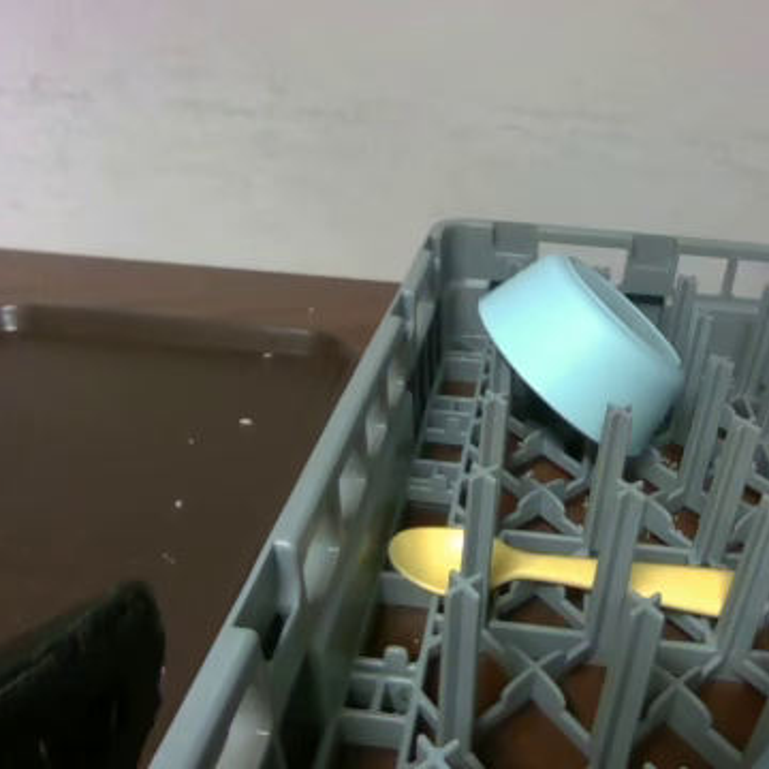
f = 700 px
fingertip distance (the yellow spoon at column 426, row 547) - 21 cm
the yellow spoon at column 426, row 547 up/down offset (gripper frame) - down 12 cm
